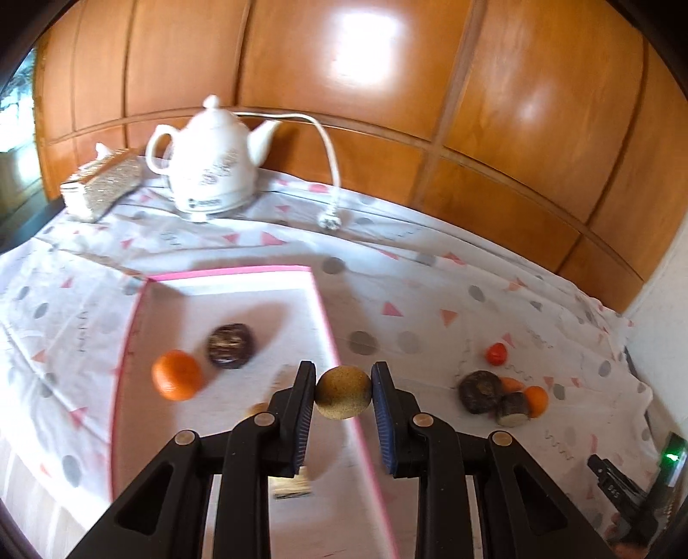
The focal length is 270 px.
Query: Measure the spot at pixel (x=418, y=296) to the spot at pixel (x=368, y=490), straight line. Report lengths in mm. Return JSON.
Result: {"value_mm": 246}
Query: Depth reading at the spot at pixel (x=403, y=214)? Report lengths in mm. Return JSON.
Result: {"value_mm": 452}
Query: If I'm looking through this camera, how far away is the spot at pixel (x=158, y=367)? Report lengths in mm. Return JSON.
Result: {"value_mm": 161}
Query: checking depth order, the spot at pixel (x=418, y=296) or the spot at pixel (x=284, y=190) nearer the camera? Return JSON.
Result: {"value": "spot at pixel (x=418, y=296)"}
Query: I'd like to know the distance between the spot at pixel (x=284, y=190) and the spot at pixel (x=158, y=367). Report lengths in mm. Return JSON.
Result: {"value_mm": 388}
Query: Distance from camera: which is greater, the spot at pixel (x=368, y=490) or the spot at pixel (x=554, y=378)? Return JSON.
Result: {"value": "spot at pixel (x=554, y=378)"}
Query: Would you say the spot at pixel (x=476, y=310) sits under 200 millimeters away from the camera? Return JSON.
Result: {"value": false}
